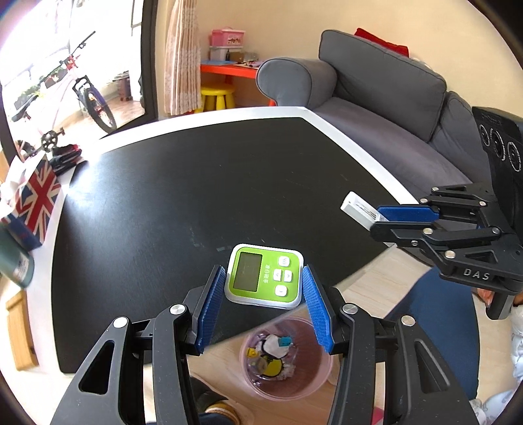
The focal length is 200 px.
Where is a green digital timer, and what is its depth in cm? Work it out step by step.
Location: (264, 276)
Edge pixels: (261, 306), (268, 247)
Span in the image = √((268 − 261)² + (306 − 247)²) = 59 px
True span ≈ 3.7 cm
Distance from the camera = focal length × true span ÷ span in the image = 200 × 3.7 ÷ 59 = 12.5 cm
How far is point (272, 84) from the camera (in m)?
0.626
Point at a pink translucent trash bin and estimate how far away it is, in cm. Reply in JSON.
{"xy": [284, 360], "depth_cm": 50.3}
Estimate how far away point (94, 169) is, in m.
0.303
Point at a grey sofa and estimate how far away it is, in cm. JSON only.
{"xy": [392, 97], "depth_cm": 76.9}
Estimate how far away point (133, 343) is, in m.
0.056
